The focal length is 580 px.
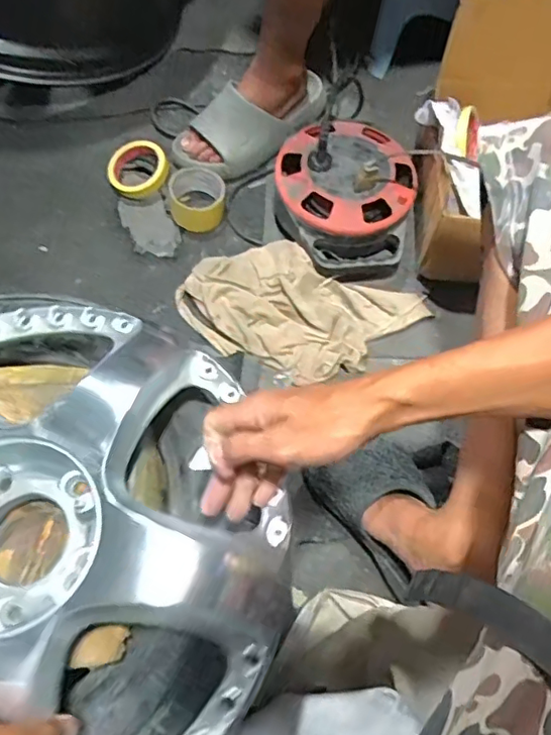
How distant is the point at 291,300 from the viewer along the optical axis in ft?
2.593

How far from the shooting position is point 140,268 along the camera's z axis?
85.9 cm

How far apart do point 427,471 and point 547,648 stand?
44.0 centimetres

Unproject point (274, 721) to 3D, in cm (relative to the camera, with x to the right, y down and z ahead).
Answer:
(0.0, 32.6, 53.0)

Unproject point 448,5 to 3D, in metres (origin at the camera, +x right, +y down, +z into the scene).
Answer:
(0.265, -0.553, 0.880)

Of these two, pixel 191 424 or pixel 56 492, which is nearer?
pixel 56 492

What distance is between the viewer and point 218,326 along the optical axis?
0.798 m

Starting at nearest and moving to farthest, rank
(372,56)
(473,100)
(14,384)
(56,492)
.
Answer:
(56,492) → (14,384) → (473,100) → (372,56)

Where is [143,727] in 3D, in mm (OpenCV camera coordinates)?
(-108, 295, 471)

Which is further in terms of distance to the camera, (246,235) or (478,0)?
(246,235)

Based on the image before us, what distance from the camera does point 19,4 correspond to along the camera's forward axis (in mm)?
892

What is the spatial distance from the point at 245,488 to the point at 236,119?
652mm

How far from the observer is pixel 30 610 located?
45.4 cm

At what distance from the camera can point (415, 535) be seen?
1.923 ft

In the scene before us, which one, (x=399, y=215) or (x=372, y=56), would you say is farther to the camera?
(x=372, y=56)

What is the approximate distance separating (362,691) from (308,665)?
58mm

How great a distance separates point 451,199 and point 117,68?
0.642 metres

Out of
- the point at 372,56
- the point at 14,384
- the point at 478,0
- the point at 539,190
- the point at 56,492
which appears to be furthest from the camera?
the point at 372,56

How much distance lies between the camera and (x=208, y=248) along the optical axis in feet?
2.883

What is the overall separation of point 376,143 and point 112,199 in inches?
16.77

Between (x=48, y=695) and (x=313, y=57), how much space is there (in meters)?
0.997

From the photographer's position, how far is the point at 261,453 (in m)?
0.398

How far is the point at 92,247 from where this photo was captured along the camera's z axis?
2.885 ft
